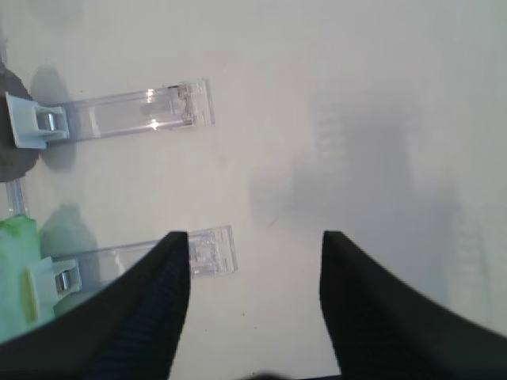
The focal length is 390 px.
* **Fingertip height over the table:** 0.20 meters
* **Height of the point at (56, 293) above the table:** 0.04 meters
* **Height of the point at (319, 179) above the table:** 0.00 meters
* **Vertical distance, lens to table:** 0.32 meters
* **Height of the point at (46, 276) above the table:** 0.04 meters
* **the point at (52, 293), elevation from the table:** 0.04 meters
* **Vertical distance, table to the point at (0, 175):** 0.06 meters
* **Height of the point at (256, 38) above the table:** 0.00 meters
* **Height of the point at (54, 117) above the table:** 0.02 meters
